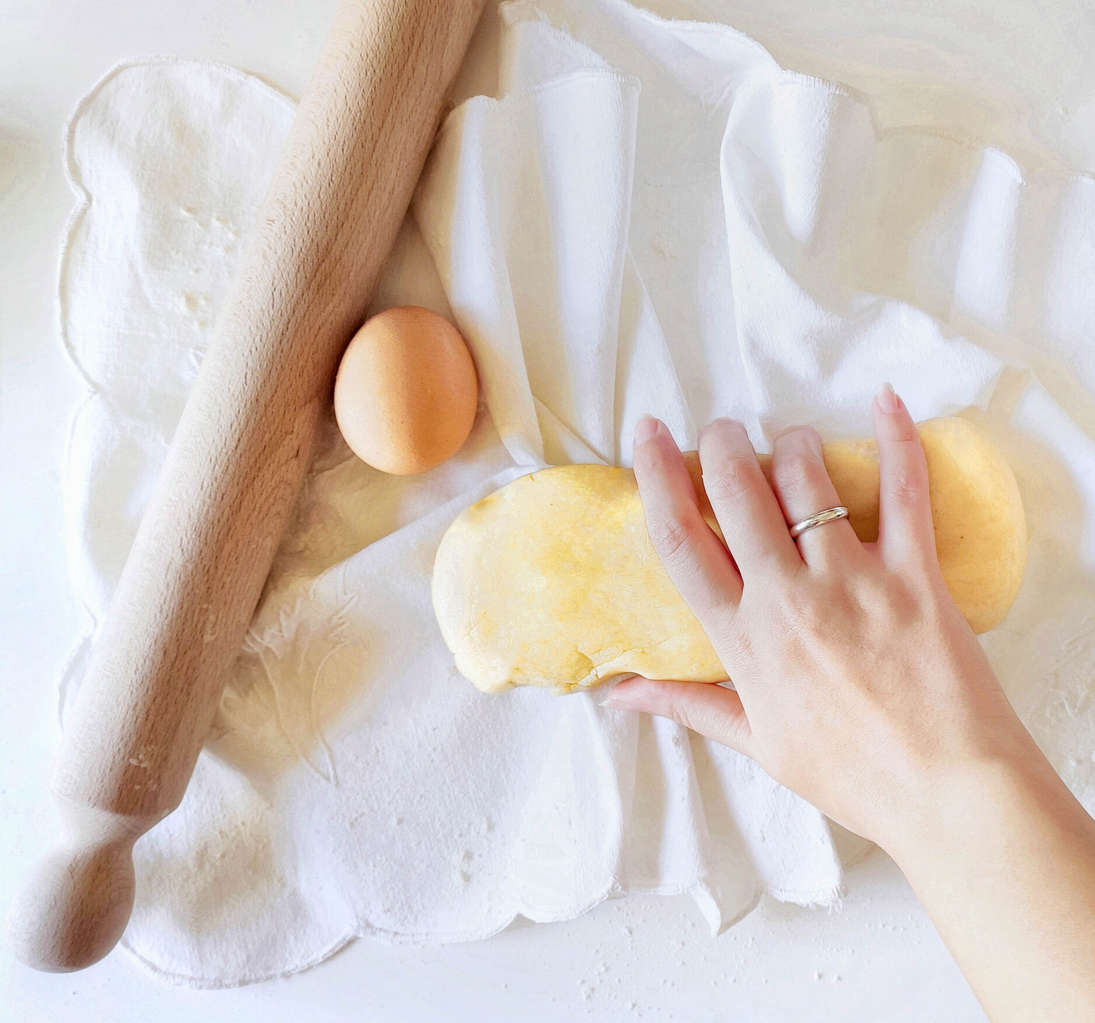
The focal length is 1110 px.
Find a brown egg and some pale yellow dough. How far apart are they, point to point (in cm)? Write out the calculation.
Brown egg: pixel (405, 391), depth ~ 35.0 cm
Pale yellow dough: pixel (621, 599), depth ~ 36.4 cm
Offset across the image ~ 9.6 cm
Depth offset = 36.4 - 35.0 = 1.4 cm
Total distance = sqrt(offset across the image**2 + depth offset**2) = sqrt(9.6**2 + 1.4**2) = 9.7 cm
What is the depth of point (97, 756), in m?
0.348
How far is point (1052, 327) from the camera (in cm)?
38.8
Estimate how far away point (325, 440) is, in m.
0.388
